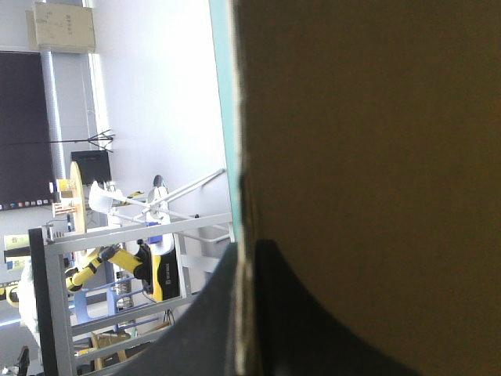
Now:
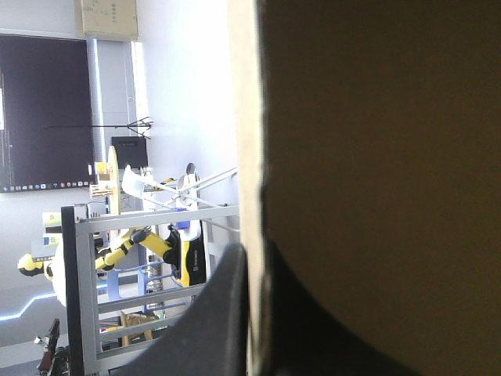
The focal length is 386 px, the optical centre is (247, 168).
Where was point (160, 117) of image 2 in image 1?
[122, 130]
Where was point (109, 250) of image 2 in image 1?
[76, 269]
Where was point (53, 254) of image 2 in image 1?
[18, 279]
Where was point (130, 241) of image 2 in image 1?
[98, 259]
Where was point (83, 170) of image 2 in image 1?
[43, 188]
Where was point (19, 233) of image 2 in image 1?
out of view
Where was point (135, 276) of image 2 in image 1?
[104, 294]
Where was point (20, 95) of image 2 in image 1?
out of view
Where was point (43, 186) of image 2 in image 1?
[0, 206]
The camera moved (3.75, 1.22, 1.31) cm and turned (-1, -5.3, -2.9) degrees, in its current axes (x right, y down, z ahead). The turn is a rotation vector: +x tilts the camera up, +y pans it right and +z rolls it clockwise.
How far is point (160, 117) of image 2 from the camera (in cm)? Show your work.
Match in image 1: (122, 130)
Lens distortion: small
With the camera's turn undone = (122, 130) rotated by (1, 5.3, 2.9) degrees = (162, 119)
Parallax in x = 162 - 160 = 2 px, too small to triangulate
Depth ~ 442.2 cm
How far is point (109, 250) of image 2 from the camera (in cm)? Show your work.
Match in image 1: (76, 269)
Lens distortion: small
With the camera's turn undone = (76, 269) rotated by (1, 5.3, 2.9) degrees = (113, 251)
Parallax in x = 113 - 109 = 4 px, too small to triangulate
Depth ~ 350.8 cm
